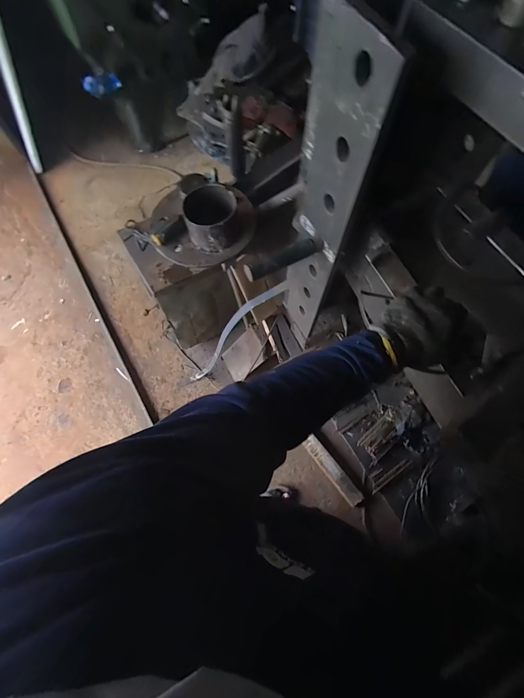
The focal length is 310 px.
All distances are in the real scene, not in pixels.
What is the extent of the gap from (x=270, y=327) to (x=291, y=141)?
63.8 cm

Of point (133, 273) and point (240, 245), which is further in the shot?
point (133, 273)

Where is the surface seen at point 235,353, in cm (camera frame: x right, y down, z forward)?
(-11.6, 1.8, 137.2)

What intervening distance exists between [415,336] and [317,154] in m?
0.322

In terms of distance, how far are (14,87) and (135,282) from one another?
115.1 centimetres

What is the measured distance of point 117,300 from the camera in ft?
5.418

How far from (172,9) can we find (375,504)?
2403 millimetres

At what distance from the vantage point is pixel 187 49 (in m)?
1.638

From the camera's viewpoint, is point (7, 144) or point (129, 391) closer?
point (129, 391)

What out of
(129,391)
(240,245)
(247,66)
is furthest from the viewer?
(129,391)

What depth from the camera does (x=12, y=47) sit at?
4.900ft

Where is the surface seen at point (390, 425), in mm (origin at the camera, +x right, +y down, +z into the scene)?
(406, 242, 983)

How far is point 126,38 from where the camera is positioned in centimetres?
143.8

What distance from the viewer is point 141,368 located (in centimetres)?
152.4

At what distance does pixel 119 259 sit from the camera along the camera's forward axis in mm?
1724

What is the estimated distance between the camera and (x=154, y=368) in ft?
4.894

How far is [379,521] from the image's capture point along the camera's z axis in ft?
3.873

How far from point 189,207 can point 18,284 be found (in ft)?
5.785

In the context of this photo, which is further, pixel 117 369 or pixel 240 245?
pixel 117 369

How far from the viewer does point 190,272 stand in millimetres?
1068

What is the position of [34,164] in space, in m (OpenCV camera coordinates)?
(-1.439, -1.171, 1.967)

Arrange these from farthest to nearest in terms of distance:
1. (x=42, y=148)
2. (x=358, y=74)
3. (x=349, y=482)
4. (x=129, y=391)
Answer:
(x=42, y=148), (x=129, y=391), (x=349, y=482), (x=358, y=74)

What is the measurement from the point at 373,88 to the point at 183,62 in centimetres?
190.4
